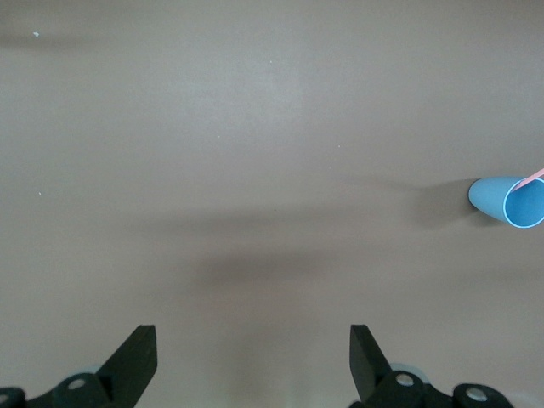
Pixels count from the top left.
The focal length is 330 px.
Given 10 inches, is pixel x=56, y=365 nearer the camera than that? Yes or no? No
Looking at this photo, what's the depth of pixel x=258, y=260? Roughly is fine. 23 inches from the camera.
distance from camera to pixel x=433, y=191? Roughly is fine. I'd say 23 inches.
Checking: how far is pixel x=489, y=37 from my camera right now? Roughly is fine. Its depth is about 21 inches.
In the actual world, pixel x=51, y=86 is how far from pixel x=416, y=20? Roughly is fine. ~23 inches
